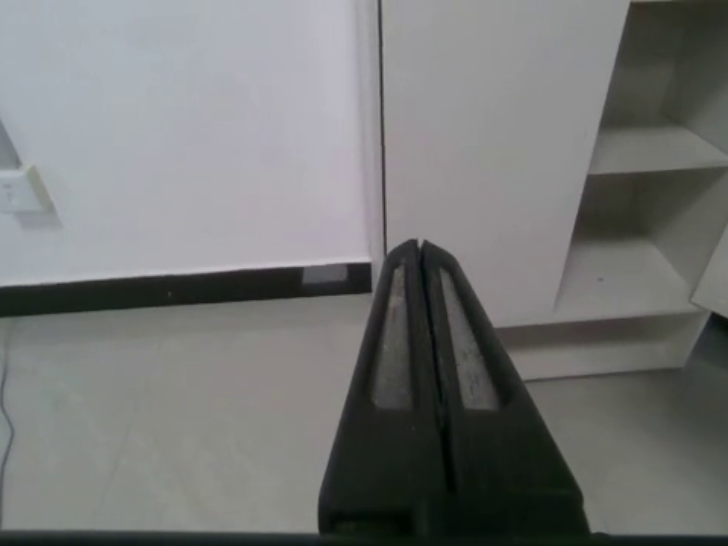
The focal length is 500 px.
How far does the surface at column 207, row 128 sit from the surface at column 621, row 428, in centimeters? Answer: 86.4 cm
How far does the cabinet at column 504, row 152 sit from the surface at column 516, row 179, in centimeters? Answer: 4.4 cm
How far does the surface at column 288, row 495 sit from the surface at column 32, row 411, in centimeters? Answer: 48.6 cm
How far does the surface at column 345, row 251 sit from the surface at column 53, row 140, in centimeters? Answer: 54.0 cm
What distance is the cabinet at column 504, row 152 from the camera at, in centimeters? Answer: 59.9 cm from the camera.
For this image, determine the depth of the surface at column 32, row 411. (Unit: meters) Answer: Close to 0.862 m.
